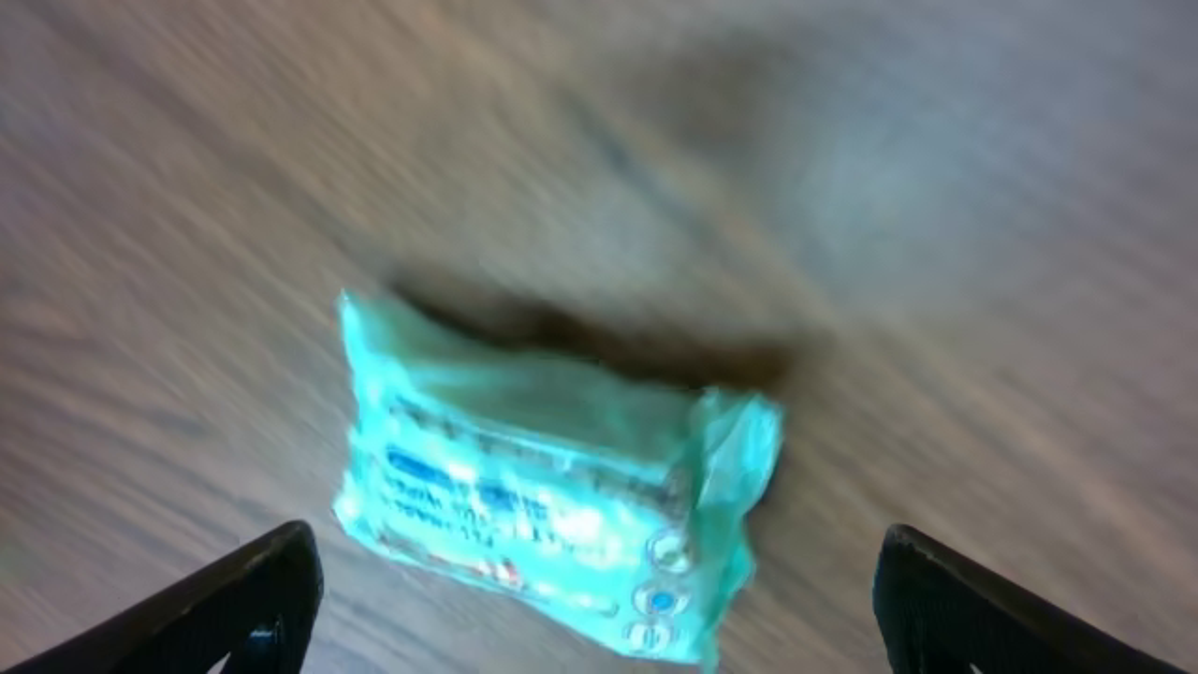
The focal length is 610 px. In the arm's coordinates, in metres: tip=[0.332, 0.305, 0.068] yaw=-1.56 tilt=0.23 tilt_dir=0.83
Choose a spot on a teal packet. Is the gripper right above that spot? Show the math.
Teal packet: at (555, 480)
Where the gripper would land: (632, 421)
Offset right in the image ≈ -0.017 m
Offset up in the image ≈ -0.013 m
Image right, in the arm's axes = (cos(yaw), sin(yaw)) = (cos(-1.56), sin(-1.56)) = (0.011, -1.000)
Image up, in the arm's axes = (-sin(yaw), cos(yaw)) = (1.000, 0.011)
Move = offset right · image right + offset up · image up = -0.017 · (0.011, -1.000) + (-0.013) · (1.000, 0.011) = (-0.013, 0.017) m
Target = tip + move = (0.332, 0.305) + (-0.013, 0.017) = (0.319, 0.322) m
Distance to move = √((-0.013)² + 0.017²) = 0.021 m
Lined up (within 0.02 m)? 0.021 ≥ 0.02, so no
